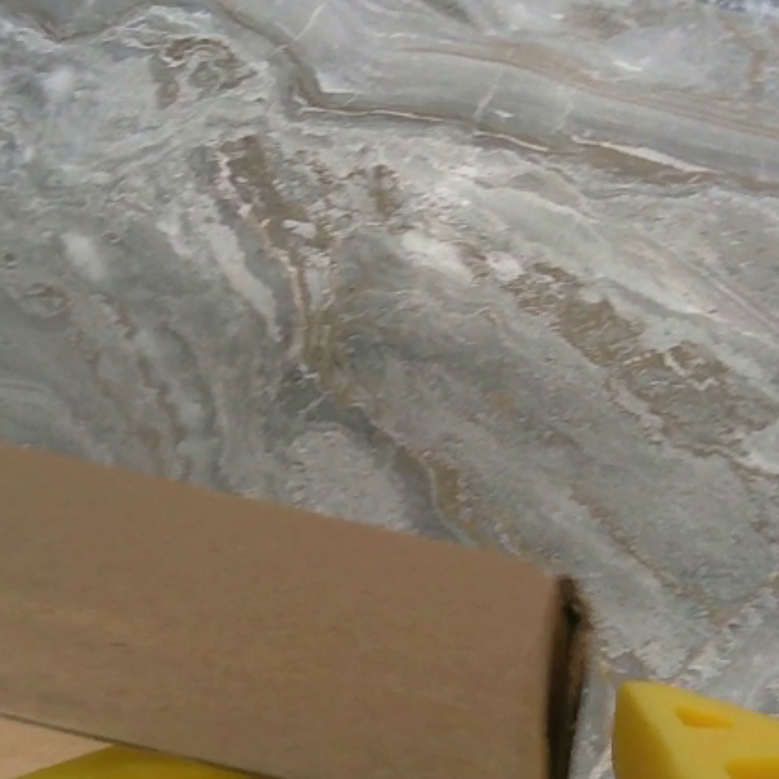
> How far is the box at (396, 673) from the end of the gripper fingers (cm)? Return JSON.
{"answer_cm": 1.6}
